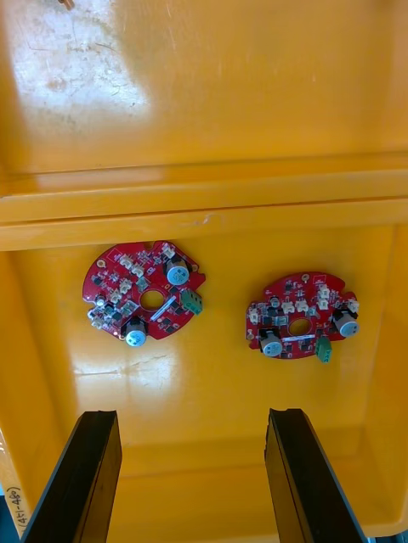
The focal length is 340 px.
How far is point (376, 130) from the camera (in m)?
0.236
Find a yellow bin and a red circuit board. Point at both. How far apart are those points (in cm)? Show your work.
Yellow bin: pixel (254, 144), depth ≈ 23.6 cm
Red circuit board: pixel (108, 274), depth ≈ 25.0 cm
Gap in the image plane ≈ 14.1 cm
Depth gap = 25.0 - 23.6 = 1.4 cm
Total distance = √(gap in the image plane² + depth gap²) = √(14.1² + 1.4²) = 14.2 cm
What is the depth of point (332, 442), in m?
0.345
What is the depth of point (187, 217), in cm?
18.6
